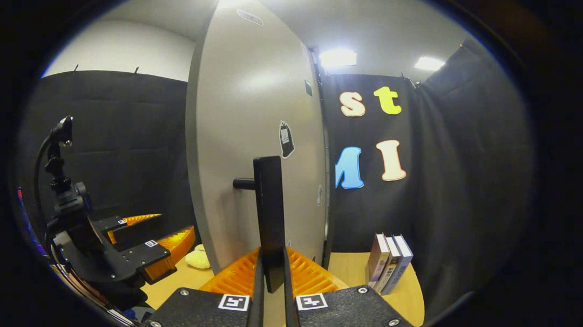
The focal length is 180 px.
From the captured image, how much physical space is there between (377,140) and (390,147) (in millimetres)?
99

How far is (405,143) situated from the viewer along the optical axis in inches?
35.93

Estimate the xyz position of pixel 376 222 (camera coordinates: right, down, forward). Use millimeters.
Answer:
(485, 363, 825)

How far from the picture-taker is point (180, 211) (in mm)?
915

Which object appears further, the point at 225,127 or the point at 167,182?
the point at 167,182

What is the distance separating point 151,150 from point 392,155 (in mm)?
1497

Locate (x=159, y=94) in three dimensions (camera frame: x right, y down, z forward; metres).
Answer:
(-0.936, -0.600, 0.882)

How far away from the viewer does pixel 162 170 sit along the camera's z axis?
2.869 feet

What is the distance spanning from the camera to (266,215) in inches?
4.36

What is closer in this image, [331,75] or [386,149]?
[386,149]

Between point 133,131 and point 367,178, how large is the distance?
1477 millimetres

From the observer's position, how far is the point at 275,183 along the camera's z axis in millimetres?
118

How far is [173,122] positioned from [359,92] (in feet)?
4.44

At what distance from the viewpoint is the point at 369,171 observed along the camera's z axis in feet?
3.00

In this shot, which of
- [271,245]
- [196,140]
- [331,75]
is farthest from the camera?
[331,75]

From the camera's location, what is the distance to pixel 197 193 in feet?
0.31

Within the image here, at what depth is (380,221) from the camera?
2.698 ft
